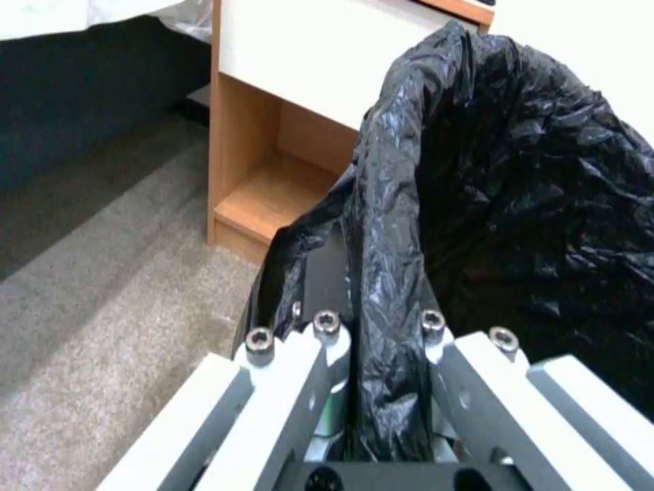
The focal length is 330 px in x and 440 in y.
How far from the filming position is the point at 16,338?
0.490m

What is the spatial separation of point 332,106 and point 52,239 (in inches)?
21.95

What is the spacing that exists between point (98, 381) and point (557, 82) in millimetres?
583

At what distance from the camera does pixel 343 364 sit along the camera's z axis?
0.295 ft

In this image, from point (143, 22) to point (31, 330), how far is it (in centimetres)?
39.3

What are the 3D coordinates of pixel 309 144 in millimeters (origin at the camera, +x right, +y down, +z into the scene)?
(-43, -197, 868)

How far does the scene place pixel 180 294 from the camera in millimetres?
606

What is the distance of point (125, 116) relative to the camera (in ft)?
1.712

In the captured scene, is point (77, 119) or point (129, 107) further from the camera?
point (129, 107)

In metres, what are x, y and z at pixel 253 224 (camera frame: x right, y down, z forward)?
(-0.149, -0.031, 0.678)

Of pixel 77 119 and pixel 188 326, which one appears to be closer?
pixel 77 119

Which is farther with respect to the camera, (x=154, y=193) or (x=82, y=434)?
(x=154, y=193)

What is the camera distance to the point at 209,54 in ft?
2.219

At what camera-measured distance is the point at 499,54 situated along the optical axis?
0.540 feet

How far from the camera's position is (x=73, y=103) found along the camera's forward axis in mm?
435

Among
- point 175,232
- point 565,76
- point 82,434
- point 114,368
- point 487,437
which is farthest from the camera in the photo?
point 175,232

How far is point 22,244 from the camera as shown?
598 mm

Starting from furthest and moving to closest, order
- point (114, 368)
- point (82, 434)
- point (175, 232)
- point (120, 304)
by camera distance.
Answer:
1. point (175, 232)
2. point (120, 304)
3. point (114, 368)
4. point (82, 434)

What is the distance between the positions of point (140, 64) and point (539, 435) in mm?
615

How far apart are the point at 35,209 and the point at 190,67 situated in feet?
1.253

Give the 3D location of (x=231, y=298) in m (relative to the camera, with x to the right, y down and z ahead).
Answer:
(-0.179, 0.075, 0.627)

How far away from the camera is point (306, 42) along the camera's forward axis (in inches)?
19.38

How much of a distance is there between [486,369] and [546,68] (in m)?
0.153
